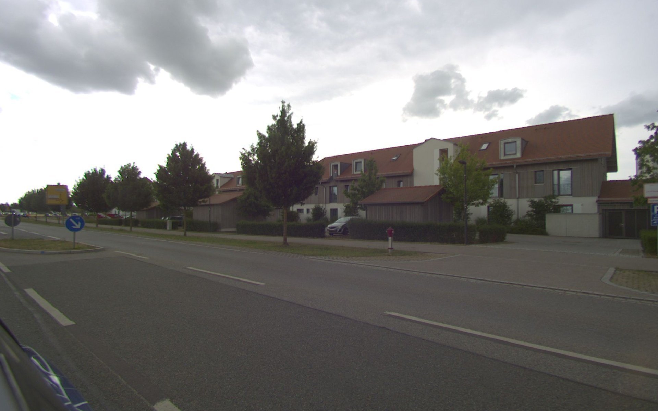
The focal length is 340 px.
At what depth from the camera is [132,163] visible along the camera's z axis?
34644mm

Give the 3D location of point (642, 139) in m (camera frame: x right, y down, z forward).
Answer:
(13.42, -2.67, 14.43)

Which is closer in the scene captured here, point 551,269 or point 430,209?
point 551,269

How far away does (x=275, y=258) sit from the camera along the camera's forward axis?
1111cm

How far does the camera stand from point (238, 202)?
34.7m

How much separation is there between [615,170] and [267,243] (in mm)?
35597

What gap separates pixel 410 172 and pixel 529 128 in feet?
39.9

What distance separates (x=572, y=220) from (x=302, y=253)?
870 inches

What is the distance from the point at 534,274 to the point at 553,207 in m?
21.5

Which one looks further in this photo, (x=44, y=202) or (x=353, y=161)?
(x=44, y=202)

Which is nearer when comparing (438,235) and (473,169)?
(438,235)

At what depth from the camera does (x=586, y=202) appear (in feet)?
88.4

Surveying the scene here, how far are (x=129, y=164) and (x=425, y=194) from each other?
97.0 ft

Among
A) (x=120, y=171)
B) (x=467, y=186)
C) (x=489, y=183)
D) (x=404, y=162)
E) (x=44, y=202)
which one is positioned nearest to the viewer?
(x=467, y=186)

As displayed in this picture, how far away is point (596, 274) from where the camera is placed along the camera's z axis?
29.6 ft

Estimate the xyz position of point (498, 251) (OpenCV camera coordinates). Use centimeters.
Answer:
(739, 194, 1451)

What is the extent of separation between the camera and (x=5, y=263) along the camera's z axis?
9711 millimetres

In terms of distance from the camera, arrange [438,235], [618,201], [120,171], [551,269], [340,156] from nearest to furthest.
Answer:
[551,269] → [438,235] → [618,201] → [120,171] → [340,156]

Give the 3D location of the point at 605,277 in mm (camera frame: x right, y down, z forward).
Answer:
(6999, 1768, 8498)

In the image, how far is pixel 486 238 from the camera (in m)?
19.2

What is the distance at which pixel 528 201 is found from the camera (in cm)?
2968

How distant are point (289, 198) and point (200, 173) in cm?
1109

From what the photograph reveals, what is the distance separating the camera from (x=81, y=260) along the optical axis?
10.3 metres
